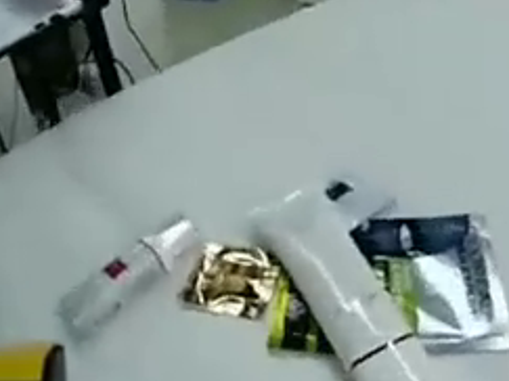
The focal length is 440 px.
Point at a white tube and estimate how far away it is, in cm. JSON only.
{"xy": [304, 229], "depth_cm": 30.3}
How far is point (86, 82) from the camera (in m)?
2.011
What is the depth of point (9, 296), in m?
0.297
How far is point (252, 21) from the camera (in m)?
2.950
